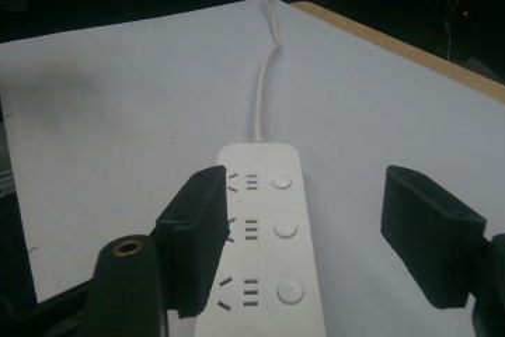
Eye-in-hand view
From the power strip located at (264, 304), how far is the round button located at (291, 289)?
1.7 cm
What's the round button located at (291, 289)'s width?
1.4 cm
